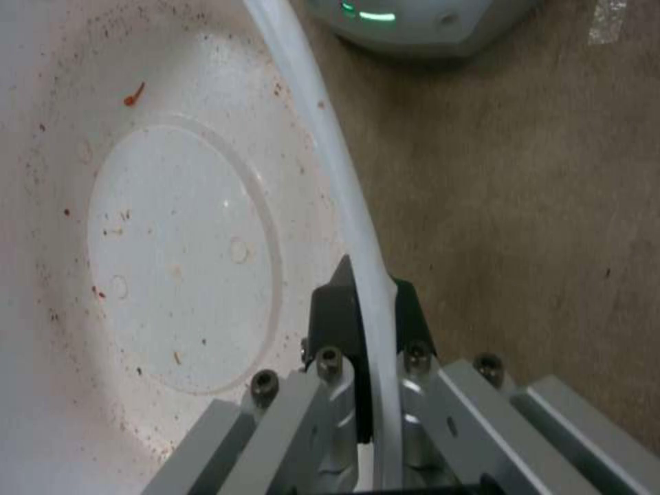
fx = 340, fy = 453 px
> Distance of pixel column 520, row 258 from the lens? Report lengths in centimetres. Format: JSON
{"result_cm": 63.2}
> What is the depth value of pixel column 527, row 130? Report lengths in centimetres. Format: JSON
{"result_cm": 62.3}
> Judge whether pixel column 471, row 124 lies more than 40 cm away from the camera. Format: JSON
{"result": true}
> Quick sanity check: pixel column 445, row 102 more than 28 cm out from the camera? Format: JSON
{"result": true}
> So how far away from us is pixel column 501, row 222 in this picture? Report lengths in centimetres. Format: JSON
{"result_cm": 64.5}
